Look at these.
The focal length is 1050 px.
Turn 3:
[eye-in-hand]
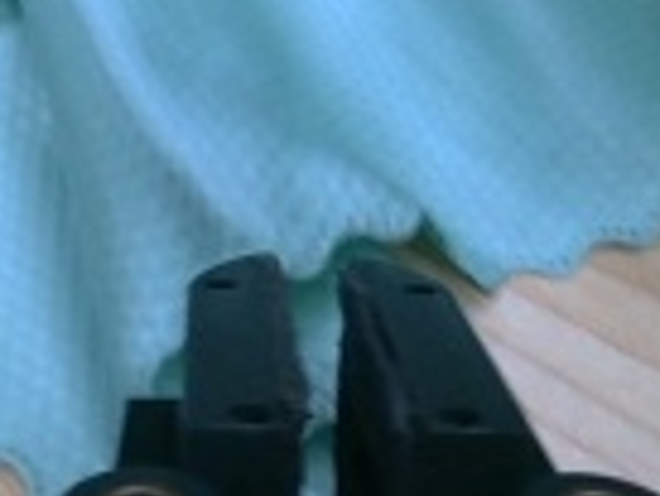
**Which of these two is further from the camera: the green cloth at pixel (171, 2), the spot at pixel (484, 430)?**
green cloth at pixel (171, 2)

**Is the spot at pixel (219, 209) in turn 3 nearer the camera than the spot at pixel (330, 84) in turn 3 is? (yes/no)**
yes

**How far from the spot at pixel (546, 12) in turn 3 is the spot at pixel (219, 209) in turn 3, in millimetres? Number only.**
73

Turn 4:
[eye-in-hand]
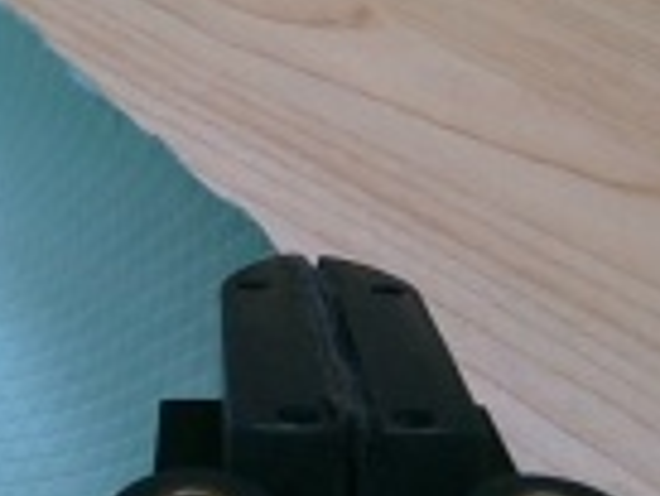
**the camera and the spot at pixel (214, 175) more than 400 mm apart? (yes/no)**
no

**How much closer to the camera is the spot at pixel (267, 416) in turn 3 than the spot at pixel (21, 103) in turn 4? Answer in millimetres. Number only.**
89

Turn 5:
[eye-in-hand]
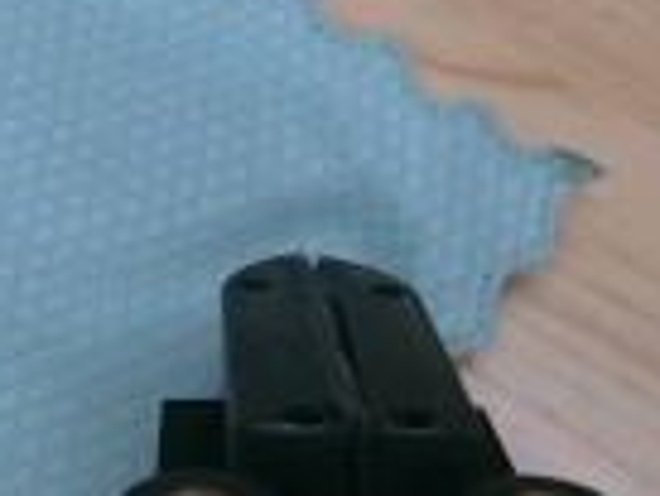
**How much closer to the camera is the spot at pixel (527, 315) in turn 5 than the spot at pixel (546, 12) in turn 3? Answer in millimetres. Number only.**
48

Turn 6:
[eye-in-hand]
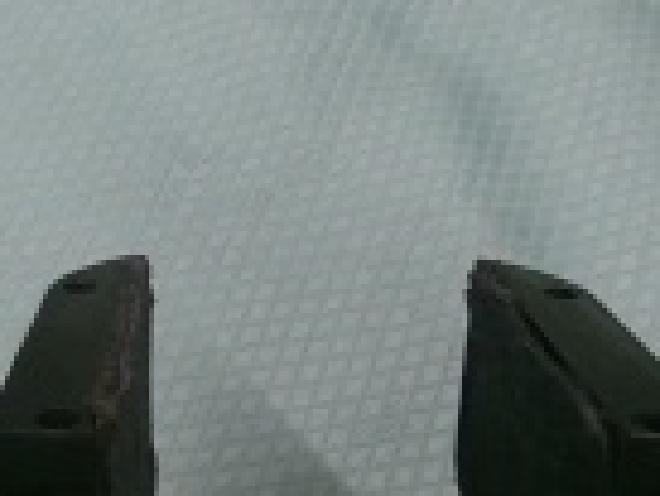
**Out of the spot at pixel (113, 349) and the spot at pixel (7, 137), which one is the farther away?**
spot at pixel (7, 137)

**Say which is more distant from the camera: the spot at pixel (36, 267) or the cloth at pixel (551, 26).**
cloth at pixel (551, 26)

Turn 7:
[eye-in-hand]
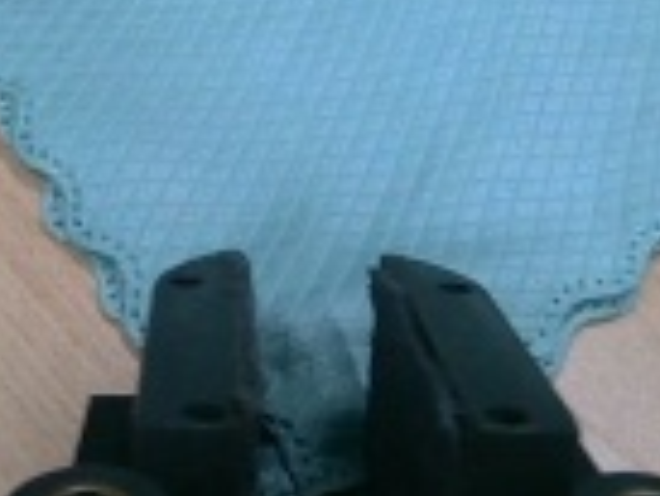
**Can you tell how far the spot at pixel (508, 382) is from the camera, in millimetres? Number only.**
78

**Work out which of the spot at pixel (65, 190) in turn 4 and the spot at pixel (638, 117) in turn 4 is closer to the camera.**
spot at pixel (65, 190) in turn 4

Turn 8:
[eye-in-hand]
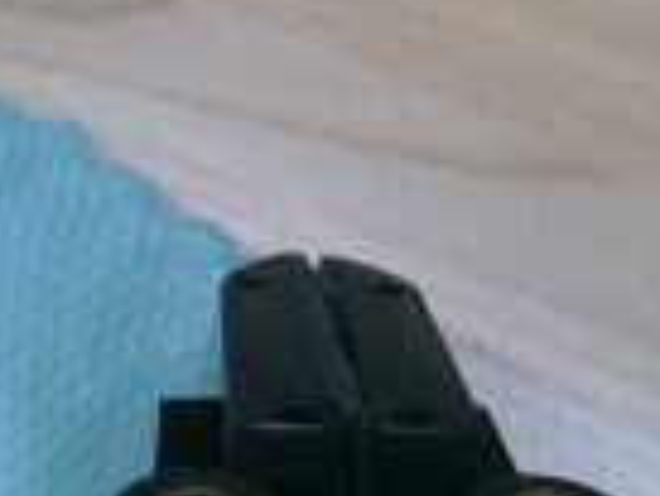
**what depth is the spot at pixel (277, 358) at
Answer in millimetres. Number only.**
90

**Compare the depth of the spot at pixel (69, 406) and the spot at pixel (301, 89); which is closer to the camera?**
spot at pixel (69, 406)

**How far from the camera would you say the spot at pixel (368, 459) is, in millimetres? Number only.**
80

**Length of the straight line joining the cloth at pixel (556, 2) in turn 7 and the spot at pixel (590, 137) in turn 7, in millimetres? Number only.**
24

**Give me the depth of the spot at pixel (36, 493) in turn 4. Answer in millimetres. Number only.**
117

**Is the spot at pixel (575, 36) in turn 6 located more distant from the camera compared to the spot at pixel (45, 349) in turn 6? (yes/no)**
yes

